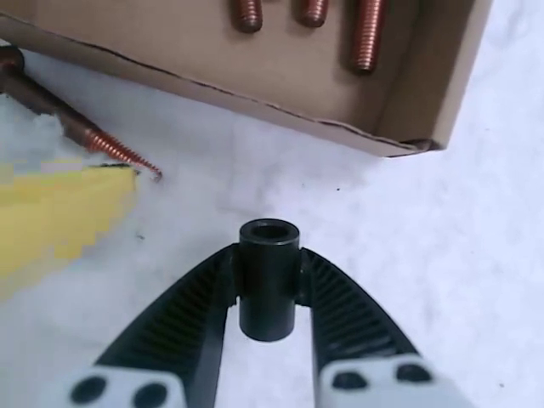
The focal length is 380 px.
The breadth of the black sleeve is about 19 mm.
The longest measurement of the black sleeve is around 40 mm.
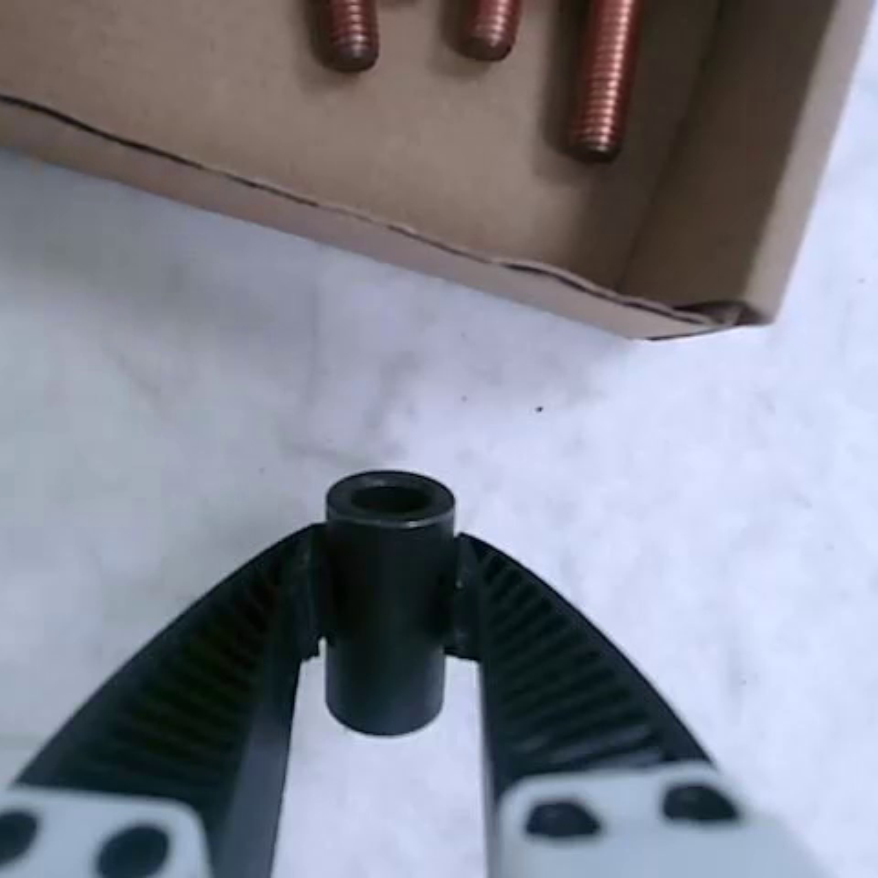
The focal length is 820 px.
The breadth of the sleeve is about 20 mm.
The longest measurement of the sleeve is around 42 mm.
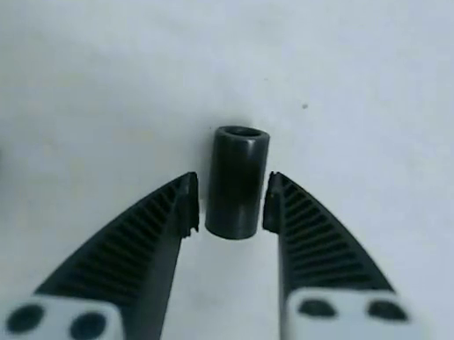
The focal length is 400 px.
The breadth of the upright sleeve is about 17 mm.
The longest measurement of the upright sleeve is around 36 mm.
